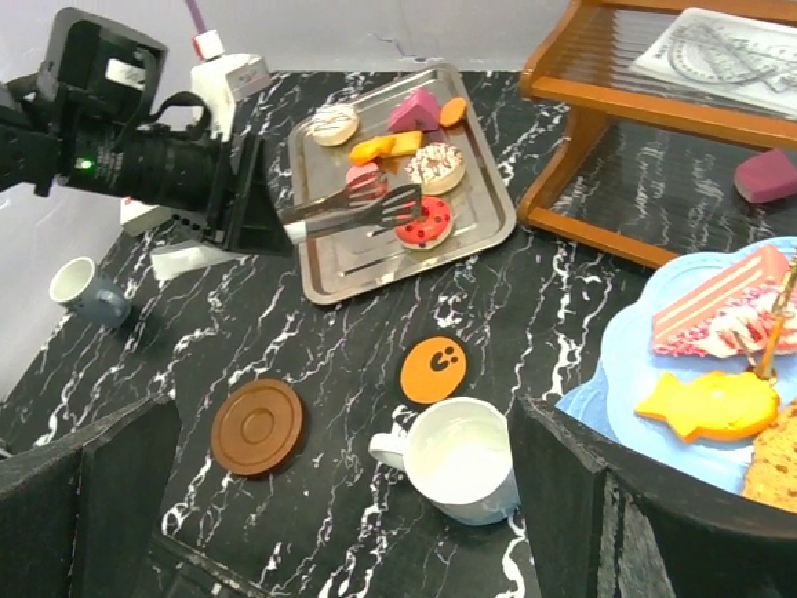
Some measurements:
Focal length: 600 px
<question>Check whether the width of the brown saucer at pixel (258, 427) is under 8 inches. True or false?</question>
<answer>true</answer>
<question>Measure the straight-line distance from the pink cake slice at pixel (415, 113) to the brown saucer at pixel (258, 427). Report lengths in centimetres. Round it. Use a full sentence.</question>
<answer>The pink cake slice at pixel (415, 113) and the brown saucer at pixel (258, 427) sit about 45 centimetres from each other.</answer>
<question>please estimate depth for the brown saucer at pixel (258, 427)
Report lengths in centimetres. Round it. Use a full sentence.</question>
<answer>The distance from the camera to the brown saucer at pixel (258, 427) is 64 centimetres.</answer>
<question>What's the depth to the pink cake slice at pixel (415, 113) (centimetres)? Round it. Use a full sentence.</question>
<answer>In this image, the depth of the pink cake slice at pixel (415, 113) is roughly 77 centimetres.</answer>
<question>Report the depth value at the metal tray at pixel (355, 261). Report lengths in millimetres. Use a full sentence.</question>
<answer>The camera is separated from the metal tray at pixel (355, 261) by 721 millimetres.</answer>
